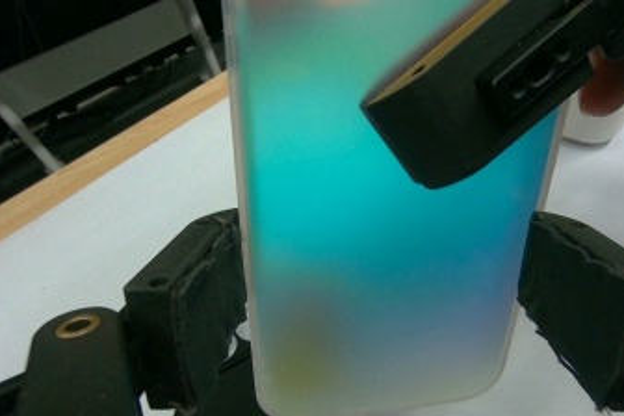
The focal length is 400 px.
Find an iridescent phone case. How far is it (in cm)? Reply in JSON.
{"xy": [381, 257], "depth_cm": 10.5}
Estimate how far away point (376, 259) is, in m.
0.105
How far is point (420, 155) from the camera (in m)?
0.073
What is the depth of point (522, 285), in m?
0.108
